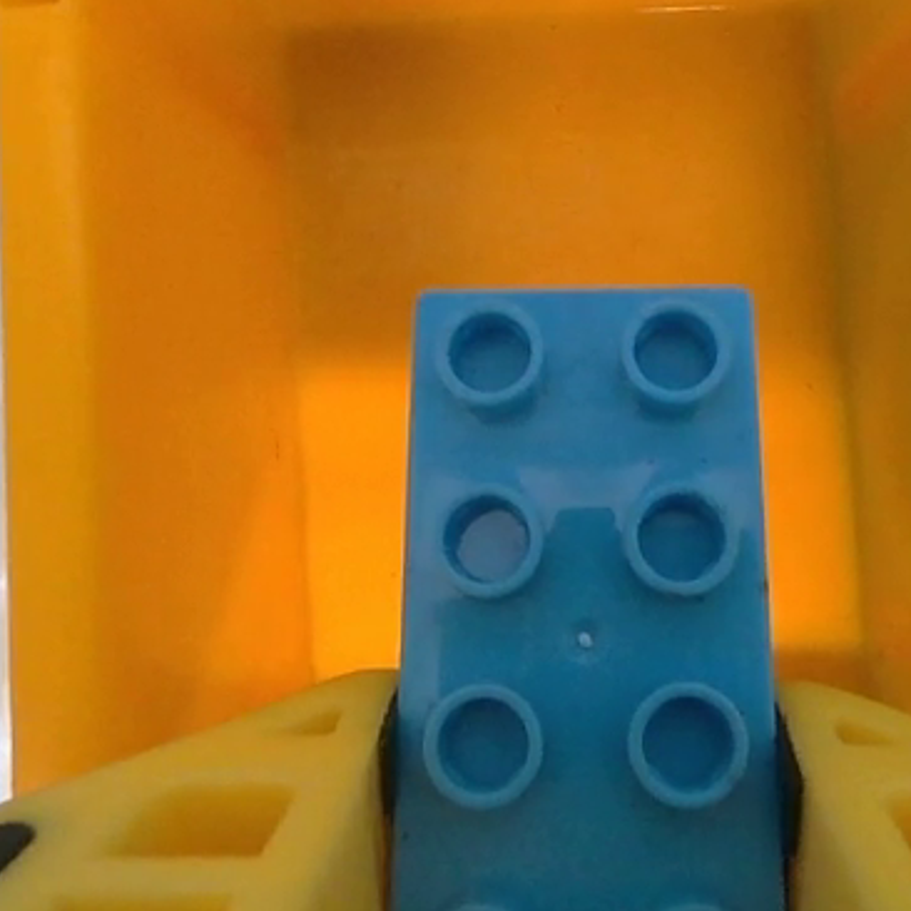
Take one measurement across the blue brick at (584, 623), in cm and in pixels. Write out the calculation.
Real span ≈ 3.0 cm
Opposite edges: (404, 623), (767, 623)
Span in pixels = 767 − 404 = 363 px
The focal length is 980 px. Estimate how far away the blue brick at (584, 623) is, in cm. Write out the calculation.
Distance = focal length × real span / span in pixels = 980 × 3.0 / 363 = 8.1 cm
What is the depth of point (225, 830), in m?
0.071
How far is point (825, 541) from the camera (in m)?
0.174
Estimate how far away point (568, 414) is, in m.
0.086
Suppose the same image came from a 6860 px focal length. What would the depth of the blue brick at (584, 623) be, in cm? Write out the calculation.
Distance = focal length × real span / span in pixels = 6860 × 3.0 / 363 = 56.7 cm
